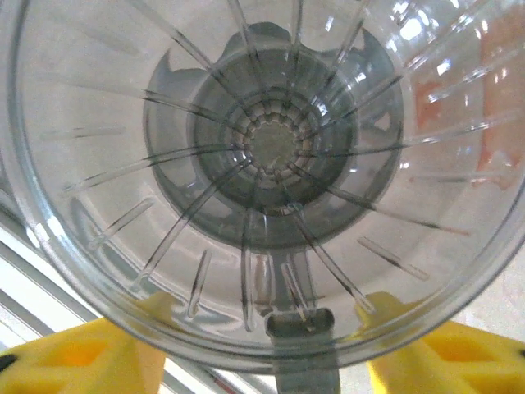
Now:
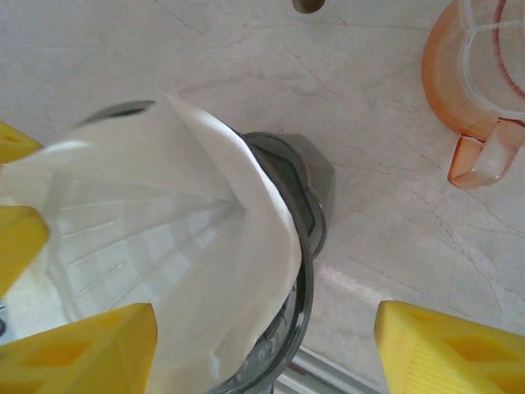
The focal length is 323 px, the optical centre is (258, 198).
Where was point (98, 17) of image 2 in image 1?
out of view
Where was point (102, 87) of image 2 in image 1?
out of view
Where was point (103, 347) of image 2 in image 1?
on the gripper
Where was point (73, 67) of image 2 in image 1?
out of view
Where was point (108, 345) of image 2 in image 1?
on the gripper
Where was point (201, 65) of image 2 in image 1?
out of view
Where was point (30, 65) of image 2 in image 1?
out of view
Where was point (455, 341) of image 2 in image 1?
on the gripper
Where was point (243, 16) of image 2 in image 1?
out of view
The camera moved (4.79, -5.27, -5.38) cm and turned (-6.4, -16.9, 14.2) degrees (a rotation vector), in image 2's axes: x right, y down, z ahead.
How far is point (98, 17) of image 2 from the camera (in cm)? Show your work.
Same point in image 1: out of view, so can't triangulate
Estimated depth ~ 28.9 cm
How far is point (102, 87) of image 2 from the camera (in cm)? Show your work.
Same point in image 1: out of view, so can't triangulate
Estimated depth ~ 30.1 cm
